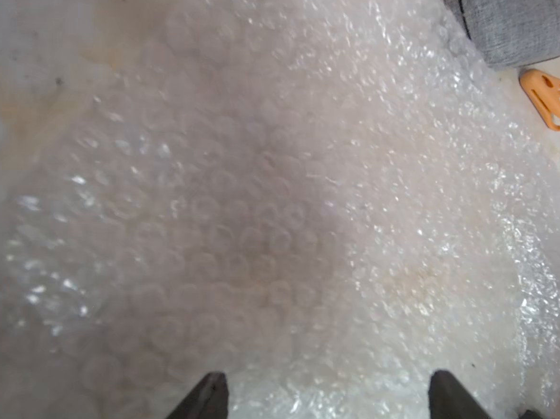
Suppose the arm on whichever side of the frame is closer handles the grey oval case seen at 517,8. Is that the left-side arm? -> No
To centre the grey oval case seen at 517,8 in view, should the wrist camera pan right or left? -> Right
